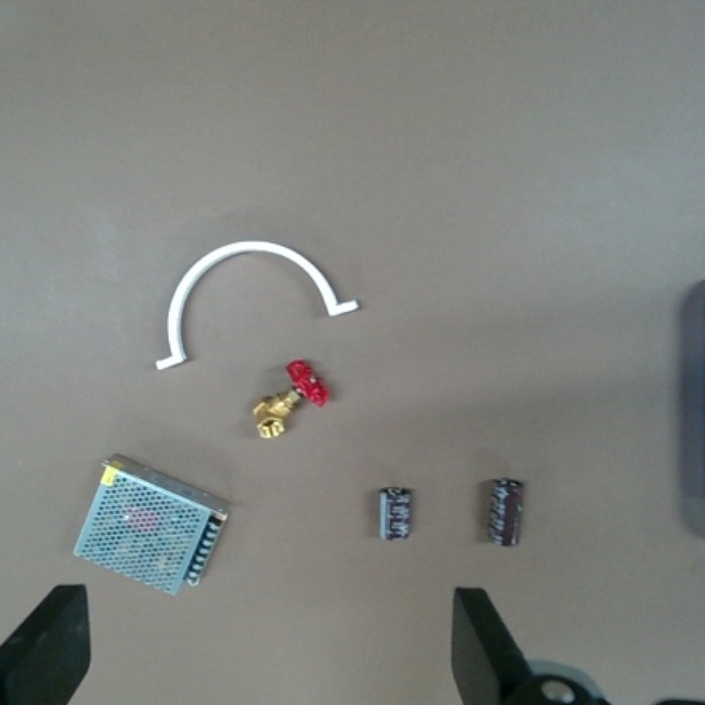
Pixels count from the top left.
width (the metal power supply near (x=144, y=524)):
4.9in
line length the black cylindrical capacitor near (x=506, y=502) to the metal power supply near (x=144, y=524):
14.0in
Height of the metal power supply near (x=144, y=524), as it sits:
1.5in
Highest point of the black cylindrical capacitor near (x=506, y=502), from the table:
1.2in
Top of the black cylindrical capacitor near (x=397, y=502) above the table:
1.1in
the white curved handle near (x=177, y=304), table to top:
0.9in
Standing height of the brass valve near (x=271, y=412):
1.6in
